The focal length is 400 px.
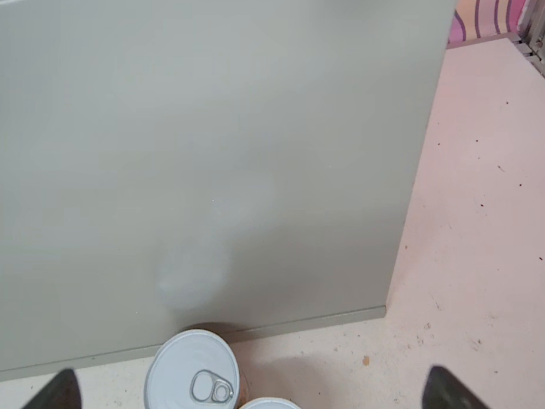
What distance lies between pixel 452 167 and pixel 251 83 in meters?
0.37

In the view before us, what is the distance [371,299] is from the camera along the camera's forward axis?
1.171ft

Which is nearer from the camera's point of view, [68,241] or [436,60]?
[436,60]

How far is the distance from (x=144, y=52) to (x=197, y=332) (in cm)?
24.1

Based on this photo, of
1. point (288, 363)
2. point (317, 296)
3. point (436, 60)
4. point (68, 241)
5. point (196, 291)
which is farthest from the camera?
point (288, 363)

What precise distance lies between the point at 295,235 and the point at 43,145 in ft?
0.51

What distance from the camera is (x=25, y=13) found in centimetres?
12.7

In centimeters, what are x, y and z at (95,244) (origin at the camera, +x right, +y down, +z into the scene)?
(-10.9, 2.2, 23.9)

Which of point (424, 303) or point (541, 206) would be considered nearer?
point (424, 303)

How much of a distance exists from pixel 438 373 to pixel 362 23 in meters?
0.12

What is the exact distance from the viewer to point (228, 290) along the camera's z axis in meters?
0.31

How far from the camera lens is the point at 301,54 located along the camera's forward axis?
15.9 cm

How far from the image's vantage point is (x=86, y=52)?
142 mm

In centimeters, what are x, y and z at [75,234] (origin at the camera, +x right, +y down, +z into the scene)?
(-11.7, 1.6, 22.9)

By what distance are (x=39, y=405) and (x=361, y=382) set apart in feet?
1.05

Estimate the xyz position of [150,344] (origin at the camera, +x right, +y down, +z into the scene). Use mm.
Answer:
(-114, 119, 373)

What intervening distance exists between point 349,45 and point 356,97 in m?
0.03

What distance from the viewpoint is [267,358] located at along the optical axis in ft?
1.24

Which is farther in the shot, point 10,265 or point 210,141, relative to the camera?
point 10,265

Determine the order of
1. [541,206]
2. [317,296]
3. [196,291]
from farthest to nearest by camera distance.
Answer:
[541,206], [317,296], [196,291]

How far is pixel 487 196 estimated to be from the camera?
0.44m

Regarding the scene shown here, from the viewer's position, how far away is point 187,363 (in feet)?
1.05

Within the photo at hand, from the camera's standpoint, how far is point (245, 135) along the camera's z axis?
0.19 m
